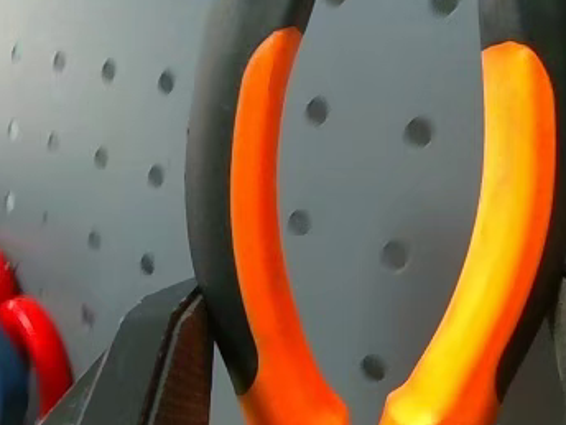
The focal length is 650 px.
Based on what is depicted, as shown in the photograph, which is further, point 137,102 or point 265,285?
point 137,102

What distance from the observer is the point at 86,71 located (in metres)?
0.19

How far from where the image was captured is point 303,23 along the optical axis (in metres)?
0.09

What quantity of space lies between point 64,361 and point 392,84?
14.3 centimetres

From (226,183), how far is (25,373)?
0.15 m

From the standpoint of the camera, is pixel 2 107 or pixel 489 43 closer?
pixel 489 43

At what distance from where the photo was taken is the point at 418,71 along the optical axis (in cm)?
12.6

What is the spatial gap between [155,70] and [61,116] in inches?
1.83

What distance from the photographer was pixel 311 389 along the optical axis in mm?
87

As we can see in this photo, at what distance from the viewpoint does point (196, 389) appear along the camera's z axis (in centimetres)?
8.3

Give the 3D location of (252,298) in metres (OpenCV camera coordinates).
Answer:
(-0.004, 0.011, 0.084)

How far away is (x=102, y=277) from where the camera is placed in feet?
0.64

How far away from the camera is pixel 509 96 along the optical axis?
84 millimetres

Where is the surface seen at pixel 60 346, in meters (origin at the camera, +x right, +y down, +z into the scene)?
(-0.072, 0.043, 0.211)

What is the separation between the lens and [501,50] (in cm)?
8.5

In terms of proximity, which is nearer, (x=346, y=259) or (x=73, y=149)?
(x=346, y=259)

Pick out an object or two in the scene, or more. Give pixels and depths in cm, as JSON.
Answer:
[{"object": "orange-and-black pliers", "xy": [262, 269], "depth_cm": 8.4}]

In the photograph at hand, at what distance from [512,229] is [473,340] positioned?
1.5cm
